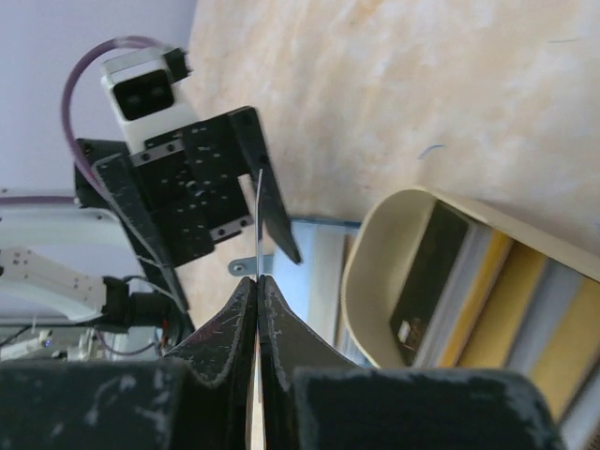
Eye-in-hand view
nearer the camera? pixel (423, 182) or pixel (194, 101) pixel (423, 182)
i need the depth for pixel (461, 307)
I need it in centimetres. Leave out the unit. 19.8
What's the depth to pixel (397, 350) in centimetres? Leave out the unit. 24.0
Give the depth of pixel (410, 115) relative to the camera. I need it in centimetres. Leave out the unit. 28.6
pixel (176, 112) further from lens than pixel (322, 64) no
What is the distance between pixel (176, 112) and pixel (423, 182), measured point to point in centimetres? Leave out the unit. 18.3
